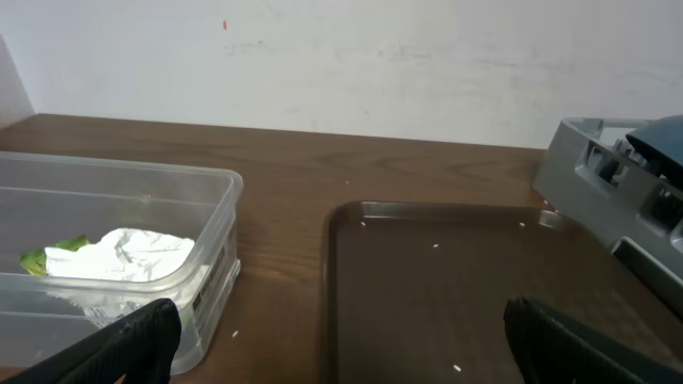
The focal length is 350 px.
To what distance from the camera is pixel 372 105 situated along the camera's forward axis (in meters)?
0.584

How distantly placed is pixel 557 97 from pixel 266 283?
0.545 metres

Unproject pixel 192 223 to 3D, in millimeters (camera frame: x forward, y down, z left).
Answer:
(307, 27, 135)

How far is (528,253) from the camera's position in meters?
0.365

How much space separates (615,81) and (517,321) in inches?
24.99

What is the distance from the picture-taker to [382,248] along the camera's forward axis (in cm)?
35.7

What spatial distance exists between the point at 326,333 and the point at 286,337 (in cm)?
3.0

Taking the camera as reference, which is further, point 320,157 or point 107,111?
point 107,111

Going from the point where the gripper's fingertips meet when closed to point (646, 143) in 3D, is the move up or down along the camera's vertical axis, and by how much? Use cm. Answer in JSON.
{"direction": "up", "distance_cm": 7.8}

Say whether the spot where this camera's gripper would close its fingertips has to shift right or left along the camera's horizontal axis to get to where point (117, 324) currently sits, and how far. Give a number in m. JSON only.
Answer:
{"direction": "left", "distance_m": 0.048}

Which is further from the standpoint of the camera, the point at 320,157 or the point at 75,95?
the point at 75,95

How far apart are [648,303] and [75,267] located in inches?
18.57

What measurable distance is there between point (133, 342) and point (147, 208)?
259mm

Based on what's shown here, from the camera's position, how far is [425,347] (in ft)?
0.861

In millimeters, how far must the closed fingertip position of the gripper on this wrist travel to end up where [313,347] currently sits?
185

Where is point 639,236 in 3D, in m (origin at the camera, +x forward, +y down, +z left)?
(0.337, 0.043, -0.291)

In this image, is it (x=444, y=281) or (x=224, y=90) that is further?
(x=224, y=90)

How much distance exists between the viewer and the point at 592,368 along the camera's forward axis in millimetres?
65

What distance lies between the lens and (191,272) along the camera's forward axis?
193 millimetres

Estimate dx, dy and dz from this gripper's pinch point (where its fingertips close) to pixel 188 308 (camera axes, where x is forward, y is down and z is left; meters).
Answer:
(0.106, 0.034, 0.090)

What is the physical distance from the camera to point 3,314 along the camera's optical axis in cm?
19.4

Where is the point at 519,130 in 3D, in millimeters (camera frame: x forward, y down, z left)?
(597, -108, -303)

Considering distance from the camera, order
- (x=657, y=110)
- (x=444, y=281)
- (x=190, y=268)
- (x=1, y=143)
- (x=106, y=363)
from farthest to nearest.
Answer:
(x=657, y=110) → (x=1, y=143) → (x=444, y=281) → (x=190, y=268) → (x=106, y=363)

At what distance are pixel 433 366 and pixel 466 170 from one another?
342 millimetres

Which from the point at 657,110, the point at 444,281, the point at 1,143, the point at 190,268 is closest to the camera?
the point at 190,268

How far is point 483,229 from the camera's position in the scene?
1.292 feet

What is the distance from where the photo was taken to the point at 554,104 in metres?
0.570
